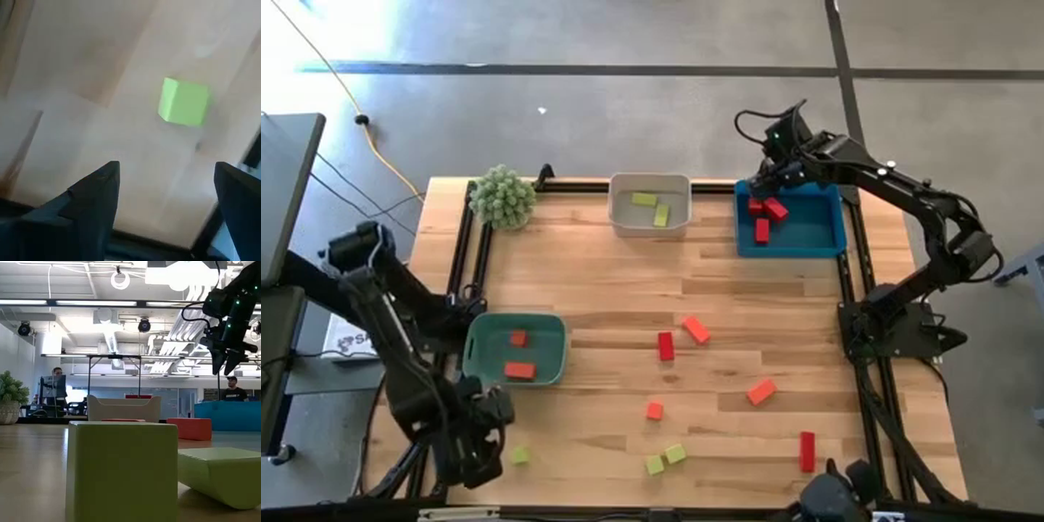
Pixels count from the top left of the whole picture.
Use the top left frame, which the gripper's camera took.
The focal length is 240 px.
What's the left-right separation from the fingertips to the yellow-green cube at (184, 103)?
Around 1.4 centimetres to the right.

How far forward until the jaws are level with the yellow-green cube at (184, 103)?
It's 7.1 centimetres.

